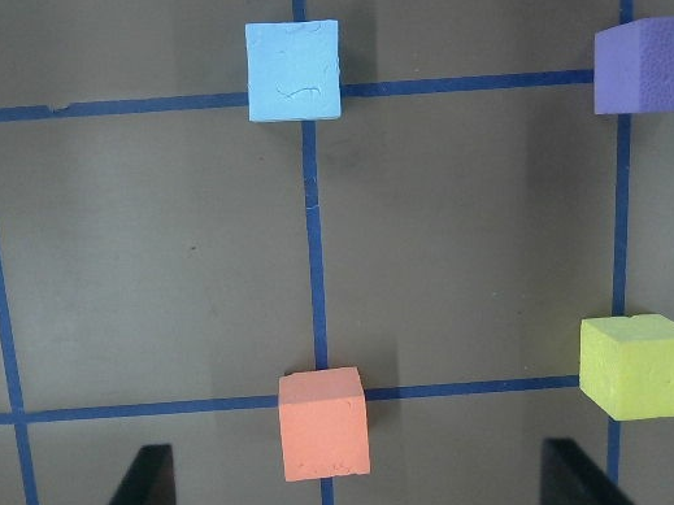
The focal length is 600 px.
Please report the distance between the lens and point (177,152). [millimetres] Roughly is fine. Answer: About 442 millimeters.
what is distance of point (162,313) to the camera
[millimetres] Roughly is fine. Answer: Approximately 465 millimeters.
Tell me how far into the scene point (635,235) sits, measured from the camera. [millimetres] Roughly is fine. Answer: 476 millimeters, roughly.
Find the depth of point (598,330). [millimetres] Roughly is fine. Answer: About 462 millimeters from the camera.
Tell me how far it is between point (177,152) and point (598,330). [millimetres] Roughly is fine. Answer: About 340 millimeters.
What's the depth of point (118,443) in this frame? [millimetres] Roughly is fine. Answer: Depth: 484 millimeters.
